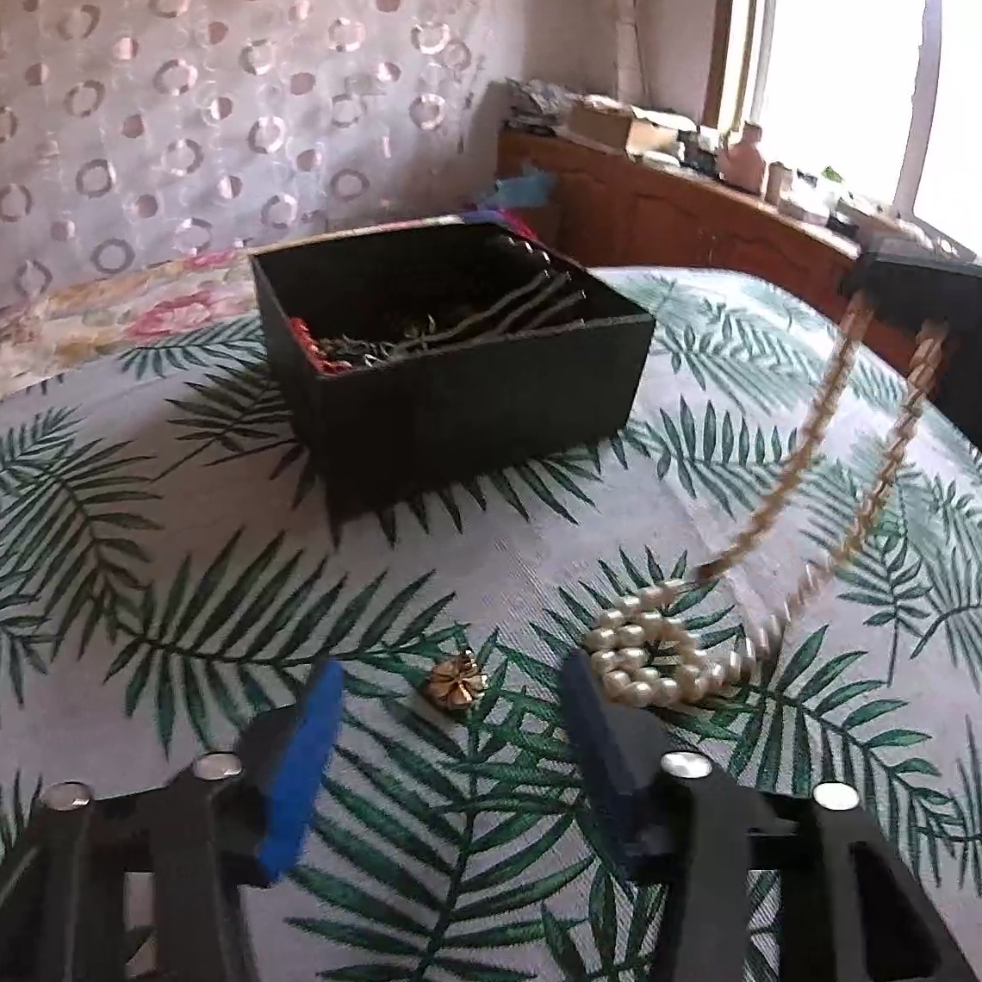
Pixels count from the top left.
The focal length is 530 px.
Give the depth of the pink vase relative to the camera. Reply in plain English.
The depth at the pink vase is 45.6 inches.
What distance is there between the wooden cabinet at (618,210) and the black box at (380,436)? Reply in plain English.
Taking depth into account, the wooden cabinet at (618,210) and the black box at (380,436) are 68.5 inches apart.
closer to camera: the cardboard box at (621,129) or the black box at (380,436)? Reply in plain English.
Comparing how far the cardboard box at (621,129) and the black box at (380,436) are from the camera, the nearer is the black box.
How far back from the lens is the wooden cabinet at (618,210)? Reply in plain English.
The z-distance from the camera to the wooden cabinet at (618,210) is 57.0 inches.
